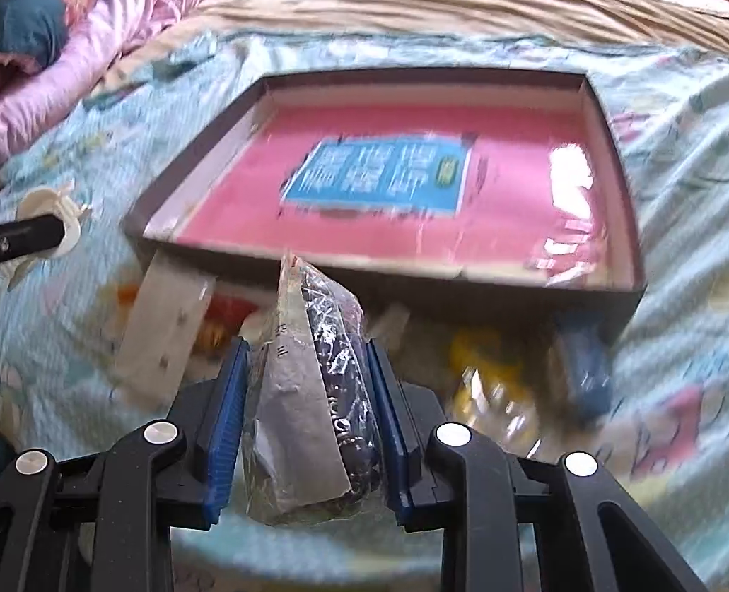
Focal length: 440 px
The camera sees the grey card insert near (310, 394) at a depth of 9.8 centimetres.
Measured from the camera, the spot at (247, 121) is 35.9 centimetres away.
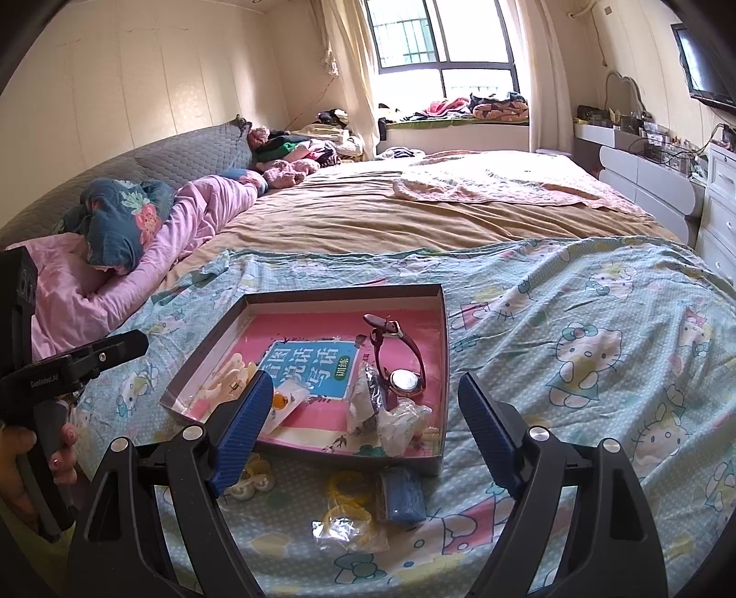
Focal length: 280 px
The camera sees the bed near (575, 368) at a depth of 22.0 centimetres.
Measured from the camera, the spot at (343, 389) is 28.1 centimetres away.
